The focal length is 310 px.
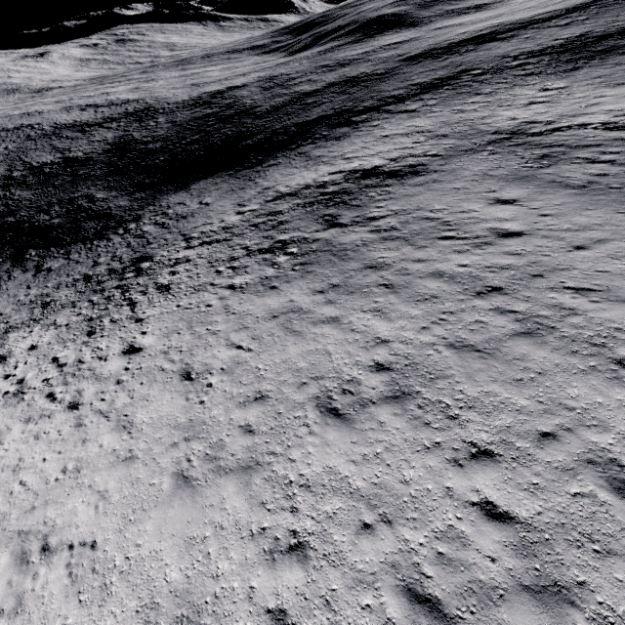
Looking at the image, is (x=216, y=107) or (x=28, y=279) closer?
(x=28, y=279)

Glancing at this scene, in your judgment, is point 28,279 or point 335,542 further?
point 28,279

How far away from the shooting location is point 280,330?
1204 cm

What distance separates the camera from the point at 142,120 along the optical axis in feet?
203

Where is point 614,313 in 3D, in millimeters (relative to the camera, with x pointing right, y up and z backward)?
(7994, -39, -8266)

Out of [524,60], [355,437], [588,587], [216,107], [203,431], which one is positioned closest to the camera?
[588,587]

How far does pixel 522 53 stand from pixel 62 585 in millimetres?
49789

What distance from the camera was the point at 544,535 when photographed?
5.24m

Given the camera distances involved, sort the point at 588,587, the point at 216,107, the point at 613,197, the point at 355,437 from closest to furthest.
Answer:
1. the point at 588,587
2. the point at 355,437
3. the point at 613,197
4. the point at 216,107

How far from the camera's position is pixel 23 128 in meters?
68.6

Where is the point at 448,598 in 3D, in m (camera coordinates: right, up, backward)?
(2.16, -4.53, -4.95)

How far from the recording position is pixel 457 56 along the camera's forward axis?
128ft

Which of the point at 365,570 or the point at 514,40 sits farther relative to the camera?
the point at 514,40

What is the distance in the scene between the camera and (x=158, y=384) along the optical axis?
11.8 m

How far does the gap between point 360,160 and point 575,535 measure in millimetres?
25581

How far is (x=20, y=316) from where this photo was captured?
82.6ft

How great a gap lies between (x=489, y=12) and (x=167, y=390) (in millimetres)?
88399

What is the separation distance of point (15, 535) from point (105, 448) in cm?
261

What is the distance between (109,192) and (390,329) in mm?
47261

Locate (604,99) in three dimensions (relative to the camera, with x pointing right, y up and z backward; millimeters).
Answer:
(18569, 13592, -19906)

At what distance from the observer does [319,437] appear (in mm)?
7887

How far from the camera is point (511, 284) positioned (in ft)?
33.5

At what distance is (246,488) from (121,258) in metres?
27.5
